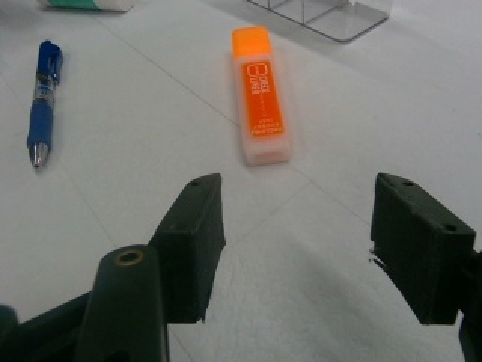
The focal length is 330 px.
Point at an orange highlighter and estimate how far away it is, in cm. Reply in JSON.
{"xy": [265, 138], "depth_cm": 17.0}
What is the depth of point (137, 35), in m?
0.279
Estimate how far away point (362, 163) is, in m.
0.173
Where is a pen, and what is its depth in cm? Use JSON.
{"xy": [50, 59], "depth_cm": 24.9}
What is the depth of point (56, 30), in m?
0.296
